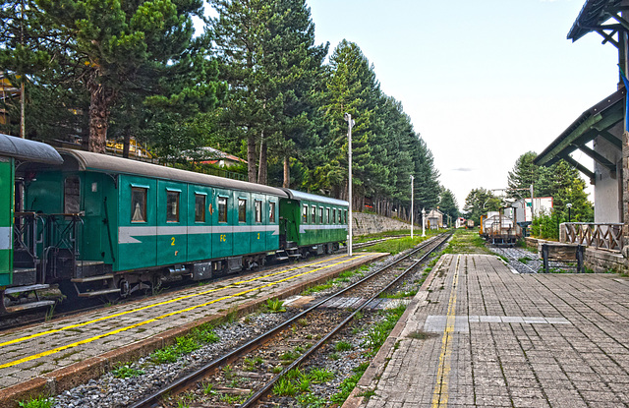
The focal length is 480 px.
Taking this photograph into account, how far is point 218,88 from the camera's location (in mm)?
17781

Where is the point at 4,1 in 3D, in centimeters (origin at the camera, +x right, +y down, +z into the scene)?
(-1093, -714, 1681)

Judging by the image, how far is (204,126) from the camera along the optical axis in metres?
34.1

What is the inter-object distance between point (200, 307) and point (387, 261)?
14.8 metres

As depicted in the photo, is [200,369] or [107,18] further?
[107,18]

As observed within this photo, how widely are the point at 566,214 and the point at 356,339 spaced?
47.4 meters

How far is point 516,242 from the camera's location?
3838 cm

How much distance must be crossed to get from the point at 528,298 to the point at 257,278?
750cm

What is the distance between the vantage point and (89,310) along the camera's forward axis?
9453 mm

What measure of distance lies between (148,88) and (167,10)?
3036 millimetres

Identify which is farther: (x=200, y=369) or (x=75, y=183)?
(x=75, y=183)

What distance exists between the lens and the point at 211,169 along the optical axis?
1268 inches

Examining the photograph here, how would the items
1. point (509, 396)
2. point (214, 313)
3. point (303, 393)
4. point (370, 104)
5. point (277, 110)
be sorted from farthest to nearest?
point (370, 104), point (277, 110), point (214, 313), point (303, 393), point (509, 396)

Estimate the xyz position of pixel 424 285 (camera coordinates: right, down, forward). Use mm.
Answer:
(3001, 2234, 13055)

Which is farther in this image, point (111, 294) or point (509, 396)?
point (111, 294)

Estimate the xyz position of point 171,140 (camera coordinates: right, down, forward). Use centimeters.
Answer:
(-842, -376, 2808)

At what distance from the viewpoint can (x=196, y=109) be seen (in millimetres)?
16750

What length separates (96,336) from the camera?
23.2 feet

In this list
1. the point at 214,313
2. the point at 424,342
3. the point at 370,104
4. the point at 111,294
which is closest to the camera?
the point at 424,342

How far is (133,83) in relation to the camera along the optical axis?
645 inches

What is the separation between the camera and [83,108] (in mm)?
19391

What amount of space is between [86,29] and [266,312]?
9.60m

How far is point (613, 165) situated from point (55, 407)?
1881 centimetres
